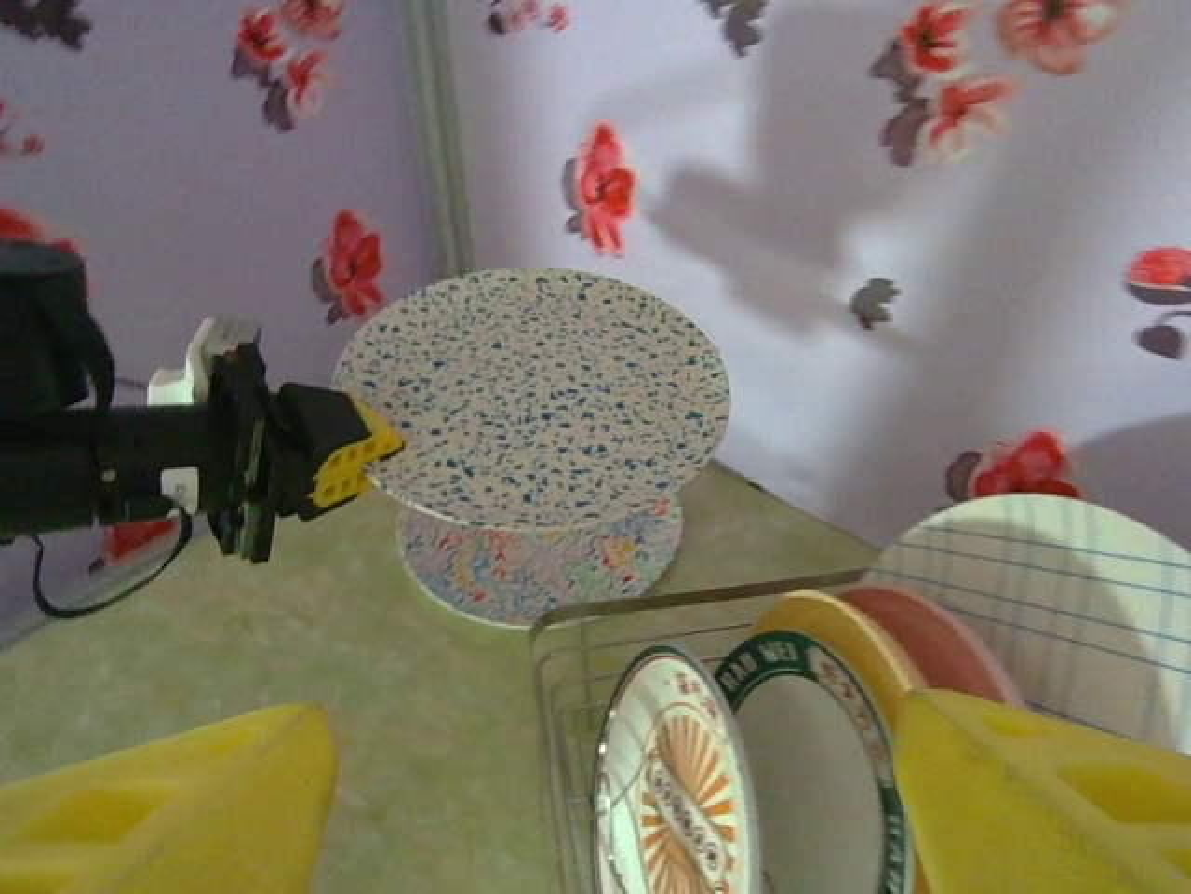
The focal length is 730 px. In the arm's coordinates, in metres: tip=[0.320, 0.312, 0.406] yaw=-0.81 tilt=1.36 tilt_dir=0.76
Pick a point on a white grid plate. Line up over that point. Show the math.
White grid plate: at (1061, 578)
Spot straight below the gripper: below the image
Gap right in the image ≈ 0.230 m
Gap up in the image ≈ 0.197 m
Image right, in the arm's axes = (cos(yaw), sin(yaw)) = (cos(-0.81), sin(-0.81)) = (0.689, -0.724)
Image up, in the arm's axes = (-sin(yaw), cos(yaw)) = (0.724, 0.689)
Move = gap right × image right + gap up × image up = 0.230 × (0.689, -0.724) + 0.197 × (0.724, 0.689) = (0.301, -0.031) m
Goal = tip + move = (0.320, 0.312) + (0.301, -0.031) = (0.621, 0.281) m
Length of the move = √(0.301² + (-0.031)²) = 0.303 m
Lined up already (within 0.02 m)? 0.303 ≥ 0.02, so no
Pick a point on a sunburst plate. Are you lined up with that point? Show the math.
Sunburst plate: at (680, 801)
Spot straight below the gripper: below the image
Gap right in the image ≈ 0.036 m
Gap up in the image ≈ 0.134 m
Image right, in the arm's axes = (cos(yaw), sin(yaw)) = (cos(-0.81), sin(-0.81)) = (0.689, -0.724)
Image up, in the arm's axes = (-sin(yaw), cos(yaw)) = (0.724, 0.689)
Move = gap right × image right + gap up × image up = 0.036 × (0.689, -0.724) + 0.134 × (0.724, 0.689) = (0.122, 0.066) m
Goal = tip + move = (0.320, 0.312) + (0.122, 0.066) = (0.442, 0.378) m
Length of the move = √(0.122² + 0.066²) = 0.139 m
Lined up (within 0.02 m)? 0.139 ≥ 0.02, so no
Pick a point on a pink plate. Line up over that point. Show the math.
Pink plate: at (940, 624)
Spot straight below the gripper: below the image
Gap right in the image ≈ 0.156 m
Gap up in the image ≈ 0.167 m
Image right, in the arm's axes = (cos(yaw), sin(yaw)) = (cos(-0.81), sin(-0.81)) = (0.689, -0.724)
Image up, in the arm's axes = (-sin(yaw), cos(yaw)) = (0.724, 0.689)
Move = gap right × image right + gap up × image up = 0.156 × (0.689, -0.724) + 0.167 × (0.724, 0.689) = (0.228, 0.002) m
Goal = tip + move = (0.320, 0.312) + (0.228, 0.002) = (0.548, 0.314) m
Length of the move = √(0.228² + 0.002²) = 0.228 m
Lined up already (within 0.02 m)? 0.228 ≥ 0.02, so no
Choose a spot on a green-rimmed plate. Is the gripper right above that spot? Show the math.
Green-rimmed plate: at (819, 764)
Spot straight below the gripper: below the image
Gap right in the image ≈ 0.107 m
Gap up in the image ≈ 0.143 m
Image right, in the arm's axes = (cos(yaw), sin(yaw)) = (cos(-0.81), sin(-0.81)) = (0.689, -0.724)
Image up, in the arm's axes = (-sin(yaw), cos(yaw)) = (0.724, 0.689)
Move = gap right × image right + gap up × image up = 0.107 × (0.689, -0.724) + 0.143 × (0.724, 0.689) = (0.177, 0.021) m
Goal = tip + move = (0.320, 0.312) + (0.177, 0.021) = (0.497, 0.333) m
Length of the move = √(0.177² + 0.021²) = 0.178 m
Lined up (within 0.02 m)? 0.178 ≥ 0.02, so no
